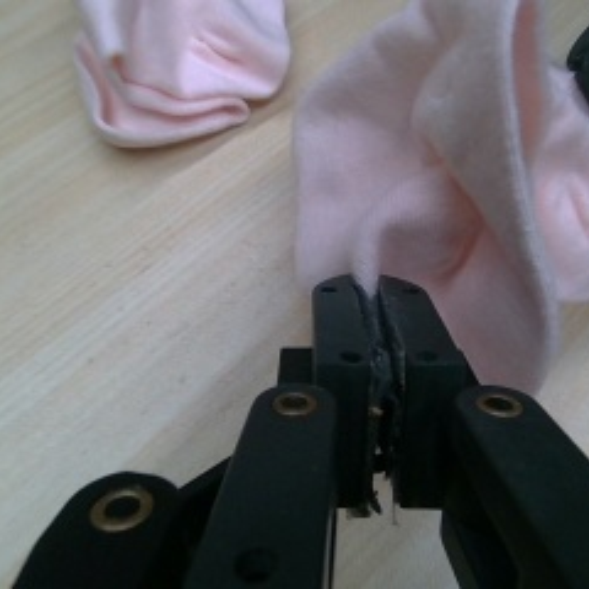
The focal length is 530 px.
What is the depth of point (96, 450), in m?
0.13
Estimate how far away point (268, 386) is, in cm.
13.9
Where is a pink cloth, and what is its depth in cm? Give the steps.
Position in the image: (180, 57)
Edges: (79, 73), (283, 73)
Size in pixels = 283 - 79 = 204 px
True size: about 6.3 cm
Depth = focal length * true size / size in pixels = 530 * 6.3 / 204 = 16.4 cm
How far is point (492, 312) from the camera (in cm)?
10.6
